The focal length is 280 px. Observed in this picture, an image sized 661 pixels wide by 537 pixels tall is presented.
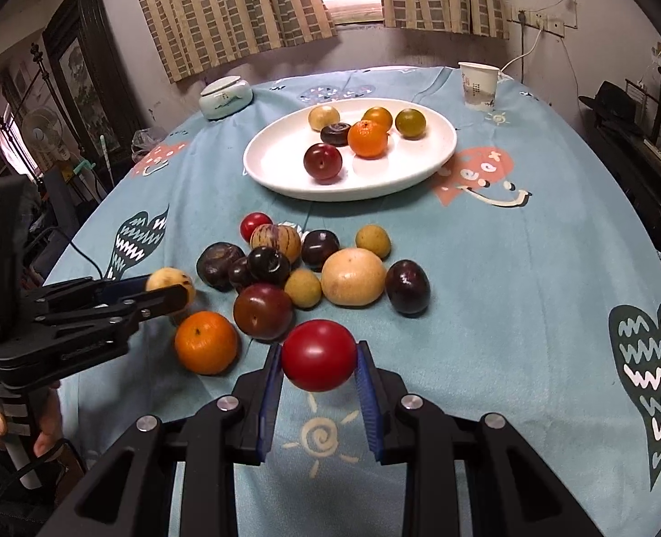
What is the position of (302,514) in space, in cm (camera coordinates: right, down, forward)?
(-1.5, 13.7, 11.0)

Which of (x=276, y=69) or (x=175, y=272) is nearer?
(x=175, y=272)

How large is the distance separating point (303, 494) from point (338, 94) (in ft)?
2.05

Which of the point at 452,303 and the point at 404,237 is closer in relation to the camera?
the point at 452,303

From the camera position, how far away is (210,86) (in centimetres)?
54.4

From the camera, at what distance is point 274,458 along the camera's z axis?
136mm

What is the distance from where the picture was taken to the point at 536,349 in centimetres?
14.3

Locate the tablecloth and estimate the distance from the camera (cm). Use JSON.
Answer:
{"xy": [530, 301], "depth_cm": 16.5}

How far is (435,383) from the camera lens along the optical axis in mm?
150

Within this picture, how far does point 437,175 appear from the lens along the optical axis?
0.28 metres

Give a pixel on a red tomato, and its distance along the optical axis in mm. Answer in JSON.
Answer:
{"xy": [319, 355], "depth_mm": 104}

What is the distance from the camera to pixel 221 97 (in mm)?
532

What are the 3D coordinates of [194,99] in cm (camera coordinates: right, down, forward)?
(-73.1, -93.4, 119.3)

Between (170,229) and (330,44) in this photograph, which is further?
(330,44)

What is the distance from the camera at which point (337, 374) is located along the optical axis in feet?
0.34

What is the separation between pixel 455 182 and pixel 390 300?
0.17 metres

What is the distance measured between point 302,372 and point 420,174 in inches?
7.76

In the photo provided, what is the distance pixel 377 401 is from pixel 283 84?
0.75m

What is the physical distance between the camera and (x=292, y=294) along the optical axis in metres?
0.19
